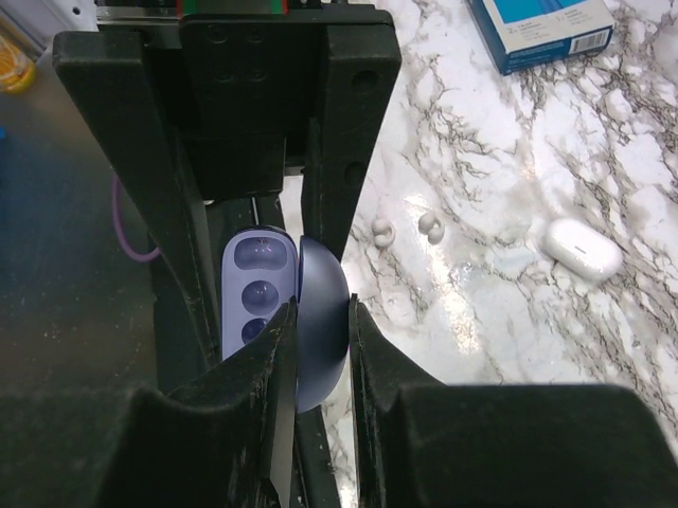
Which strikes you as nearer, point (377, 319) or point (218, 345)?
point (218, 345)

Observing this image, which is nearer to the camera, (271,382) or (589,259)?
(271,382)

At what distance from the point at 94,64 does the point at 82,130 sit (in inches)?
21.59

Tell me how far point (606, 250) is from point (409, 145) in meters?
0.216

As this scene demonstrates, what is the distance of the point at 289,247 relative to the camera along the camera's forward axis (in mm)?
149

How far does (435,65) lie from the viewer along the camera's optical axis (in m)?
0.483

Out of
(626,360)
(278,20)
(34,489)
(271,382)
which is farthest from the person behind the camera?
(626,360)

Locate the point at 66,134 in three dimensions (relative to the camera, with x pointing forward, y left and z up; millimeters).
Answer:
(555, 372, 164)

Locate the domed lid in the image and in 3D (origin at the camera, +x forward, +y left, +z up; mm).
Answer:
(324, 349), at (135, 6, -30)

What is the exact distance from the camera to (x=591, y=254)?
13.91 inches

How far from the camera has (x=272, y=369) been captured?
0.288 ft

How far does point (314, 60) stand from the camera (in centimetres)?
12.7

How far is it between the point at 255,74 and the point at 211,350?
0.102 meters

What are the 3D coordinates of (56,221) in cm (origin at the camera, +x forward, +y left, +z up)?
(50.6, 35.1, 4.3)

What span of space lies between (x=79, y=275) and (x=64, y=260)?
33 millimetres

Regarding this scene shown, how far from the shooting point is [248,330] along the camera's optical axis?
151 mm

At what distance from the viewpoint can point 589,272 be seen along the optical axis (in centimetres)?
35.6

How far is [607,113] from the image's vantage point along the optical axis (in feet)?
1.381
